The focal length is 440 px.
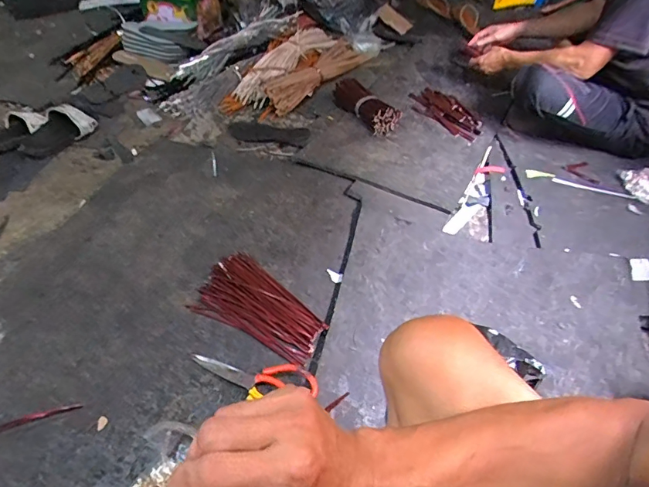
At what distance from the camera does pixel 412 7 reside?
83.19 inches

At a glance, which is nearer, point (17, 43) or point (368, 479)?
point (368, 479)

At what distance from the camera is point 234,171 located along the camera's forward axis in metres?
1.166

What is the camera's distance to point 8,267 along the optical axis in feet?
3.044

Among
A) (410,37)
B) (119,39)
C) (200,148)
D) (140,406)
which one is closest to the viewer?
(140,406)

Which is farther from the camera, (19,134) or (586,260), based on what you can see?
(19,134)

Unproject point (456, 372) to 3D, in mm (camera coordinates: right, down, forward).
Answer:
(117, 114, 386)

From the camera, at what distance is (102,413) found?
2.380 feet

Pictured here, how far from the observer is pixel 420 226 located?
3.375 ft

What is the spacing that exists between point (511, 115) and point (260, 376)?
104.8 cm

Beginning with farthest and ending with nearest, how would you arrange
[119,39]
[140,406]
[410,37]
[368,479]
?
[410,37] → [119,39] → [140,406] → [368,479]

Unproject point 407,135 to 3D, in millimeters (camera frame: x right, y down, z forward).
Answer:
(243, -315, 1275)

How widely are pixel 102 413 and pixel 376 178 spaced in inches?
30.52

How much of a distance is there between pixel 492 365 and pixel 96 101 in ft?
4.796

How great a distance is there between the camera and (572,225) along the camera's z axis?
1.013 meters

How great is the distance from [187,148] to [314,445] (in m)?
1.142

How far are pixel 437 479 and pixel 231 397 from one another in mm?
539

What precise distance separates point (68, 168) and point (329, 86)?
32.16 inches

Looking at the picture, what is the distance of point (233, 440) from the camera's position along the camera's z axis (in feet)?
0.800

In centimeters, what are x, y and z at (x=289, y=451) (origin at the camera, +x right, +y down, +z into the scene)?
(-1.9, 11.5, 24.2)

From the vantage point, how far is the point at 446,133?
4.224 ft

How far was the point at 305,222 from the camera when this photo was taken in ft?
3.403

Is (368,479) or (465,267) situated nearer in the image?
(368,479)
